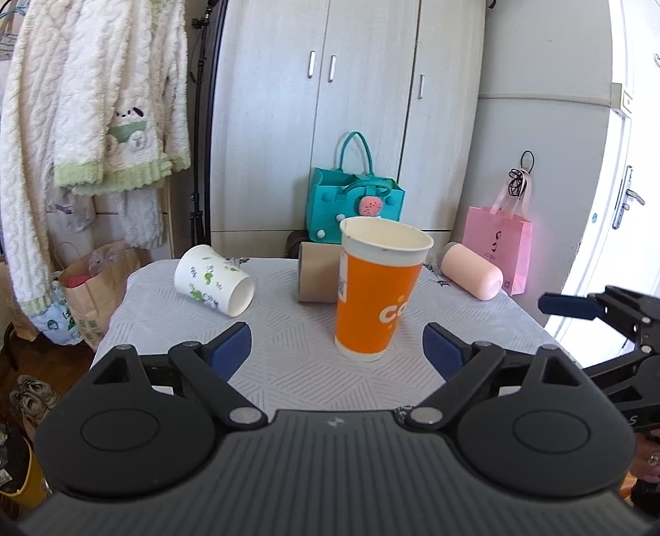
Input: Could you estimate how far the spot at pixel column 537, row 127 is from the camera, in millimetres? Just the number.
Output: 865
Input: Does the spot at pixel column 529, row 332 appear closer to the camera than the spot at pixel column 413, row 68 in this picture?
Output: Yes.
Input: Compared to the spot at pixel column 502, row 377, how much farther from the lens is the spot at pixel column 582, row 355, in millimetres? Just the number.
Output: 790
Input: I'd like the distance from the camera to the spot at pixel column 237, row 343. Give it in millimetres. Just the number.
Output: 124
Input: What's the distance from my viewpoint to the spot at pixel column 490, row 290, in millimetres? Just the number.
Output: 448
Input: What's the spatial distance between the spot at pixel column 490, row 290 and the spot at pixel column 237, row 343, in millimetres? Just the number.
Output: 438
